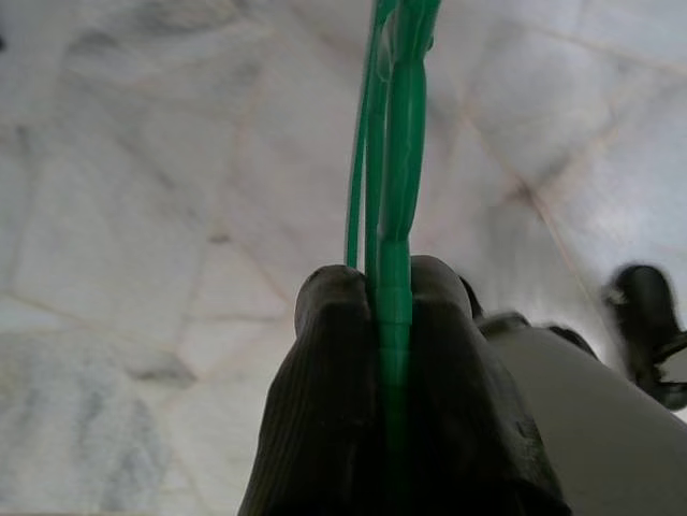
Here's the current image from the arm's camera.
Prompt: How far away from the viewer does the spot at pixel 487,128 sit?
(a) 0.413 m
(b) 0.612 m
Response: (b)

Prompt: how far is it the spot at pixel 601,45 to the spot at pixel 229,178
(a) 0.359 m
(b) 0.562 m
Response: (b)

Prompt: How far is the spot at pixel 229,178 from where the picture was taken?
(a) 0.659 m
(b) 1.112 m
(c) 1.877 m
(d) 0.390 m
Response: (a)

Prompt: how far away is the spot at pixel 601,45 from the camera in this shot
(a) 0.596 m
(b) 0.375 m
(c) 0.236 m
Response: (a)

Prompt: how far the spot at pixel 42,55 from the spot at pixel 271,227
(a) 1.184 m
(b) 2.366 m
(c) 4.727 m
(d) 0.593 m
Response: (d)

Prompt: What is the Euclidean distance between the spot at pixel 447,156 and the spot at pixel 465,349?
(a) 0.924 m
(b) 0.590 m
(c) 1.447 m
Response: (b)

